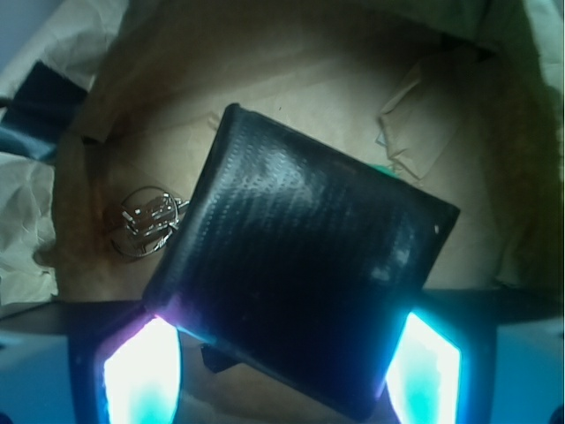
Please tell me the depth of point <53, 59> as seen from the camera. A rough figure will do. Answer in a sentence.
From the viewpoint of this photo, point <53, 59> is 10 cm away.
Which has the larger distance to the camera, point <133, 284> or point <16, 262>? Answer in a sentence.
Of point <133, 284> and point <16, 262>, the one sitting further away is point <133, 284>.
Quick check: how far is point <228, 378> from point <53, 59>? A rough figure will do. Answer in a sentence.
Measured in 3D, the distance from point <228, 378> to point <53, 59> is 21 cm.
How far into the scene is point <63, 79>, counting from the camera? A rough figure will do. Answer in a sentence.
From where the picture was taken, point <63, 79> is about 11 cm away.
What is the depth value of point <228, 378>? A rough figure will do. Tell me briefly.
In camera coordinates, point <228, 378> has a depth of 20 cm.
How far is point <63, 79> away from point <530, 194>? A rough figure will do. Tell me briefly.
The distance from point <63, 79> to point <530, 194> is 24 cm.
what is distance of point <357, 130> to the camera
A rough figure will do. Tell me briefly.
The camera depth at point <357, 130> is 18 cm.
